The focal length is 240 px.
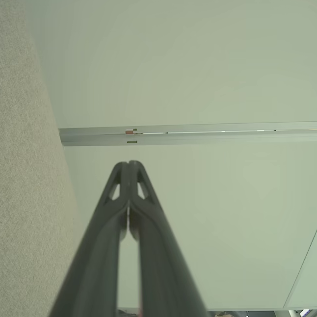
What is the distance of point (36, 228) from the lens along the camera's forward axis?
0.979 feet

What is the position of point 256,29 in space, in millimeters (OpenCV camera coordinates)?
(240, -317, 616)

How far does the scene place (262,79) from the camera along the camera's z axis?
691 millimetres

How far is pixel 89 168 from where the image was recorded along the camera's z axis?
0.859 metres

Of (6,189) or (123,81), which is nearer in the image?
(6,189)

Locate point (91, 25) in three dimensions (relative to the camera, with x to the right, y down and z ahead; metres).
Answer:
(-0.171, -0.342, 0.587)

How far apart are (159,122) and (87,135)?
24.1cm

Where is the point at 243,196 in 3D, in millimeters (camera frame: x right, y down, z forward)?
(310, 138, 936)

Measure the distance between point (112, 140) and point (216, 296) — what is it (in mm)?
1053

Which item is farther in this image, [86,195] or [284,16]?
[86,195]

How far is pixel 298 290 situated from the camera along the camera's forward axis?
1.251 meters

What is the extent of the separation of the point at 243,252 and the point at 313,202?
351 millimetres

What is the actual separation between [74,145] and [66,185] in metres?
0.379

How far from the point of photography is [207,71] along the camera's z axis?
26.42 inches

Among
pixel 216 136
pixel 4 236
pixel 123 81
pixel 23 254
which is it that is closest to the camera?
pixel 4 236

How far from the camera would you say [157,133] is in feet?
2.550

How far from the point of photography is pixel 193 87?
2.283ft

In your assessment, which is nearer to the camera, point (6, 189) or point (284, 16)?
point (6, 189)

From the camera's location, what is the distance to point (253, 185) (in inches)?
35.75

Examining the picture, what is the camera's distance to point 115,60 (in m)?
0.641

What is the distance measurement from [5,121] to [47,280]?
240mm

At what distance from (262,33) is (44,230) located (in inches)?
25.96

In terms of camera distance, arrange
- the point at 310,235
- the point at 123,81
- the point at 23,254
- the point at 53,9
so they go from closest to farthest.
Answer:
the point at 23,254 → the point at 53,9 → the point at 123,81 → the point at 310,235
